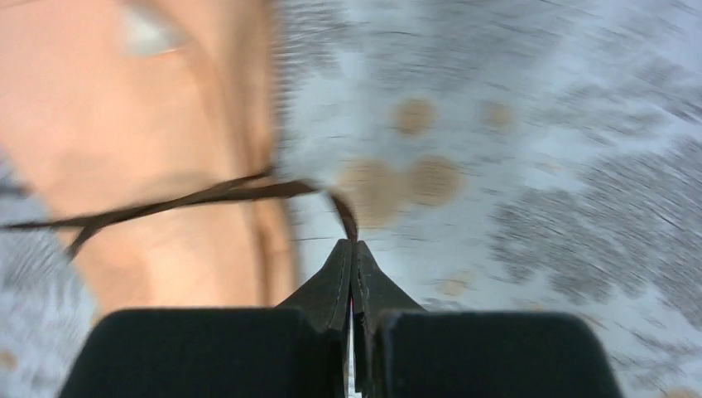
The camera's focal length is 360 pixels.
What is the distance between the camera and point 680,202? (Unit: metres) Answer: ~0.177 metres
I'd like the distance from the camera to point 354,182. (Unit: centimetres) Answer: ~22.4 centimetres
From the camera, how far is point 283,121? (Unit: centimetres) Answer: ~22.8 centimetres
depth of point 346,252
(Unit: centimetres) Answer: ~12.4 centimetres
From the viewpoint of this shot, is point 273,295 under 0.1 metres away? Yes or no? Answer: no
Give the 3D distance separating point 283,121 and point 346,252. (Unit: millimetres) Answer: ~132 millimetres
